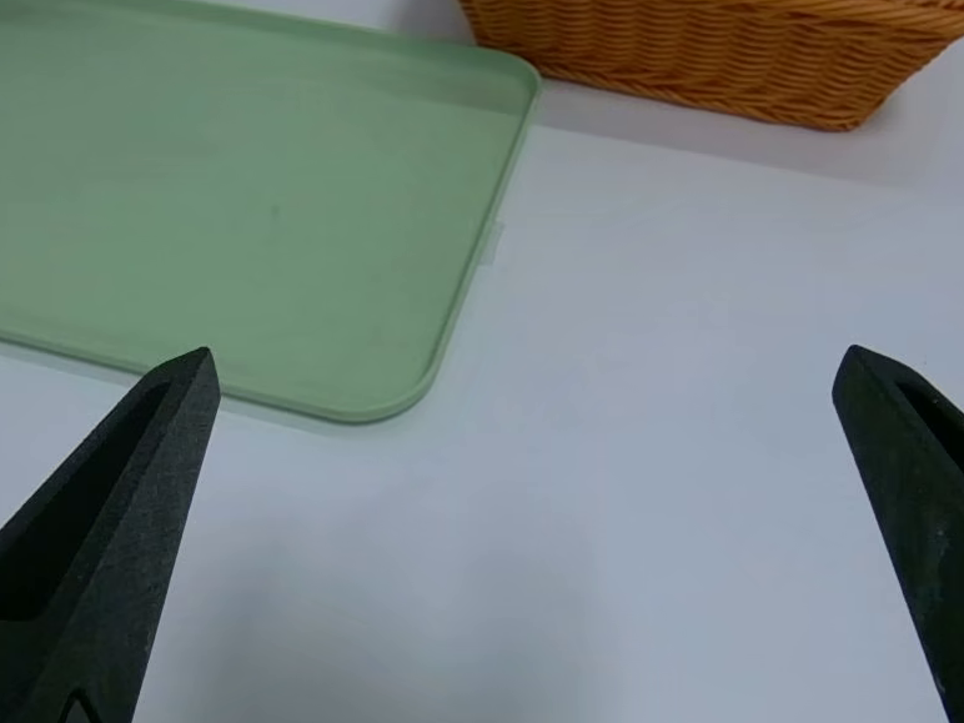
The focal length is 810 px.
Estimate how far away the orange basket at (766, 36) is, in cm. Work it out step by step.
Actual size ≈ 24.1 cm
Opposite edges: (478, 42), (952, 42)
Size in pixels = 952 − 478 = 474 px
Depth = focal length × actual size ÷ size in pixels = 810 × 24.1 ÷ 474 = 41.2 cm
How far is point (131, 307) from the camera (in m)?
0.36
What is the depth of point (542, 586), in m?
0.29
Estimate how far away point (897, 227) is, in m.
0.41
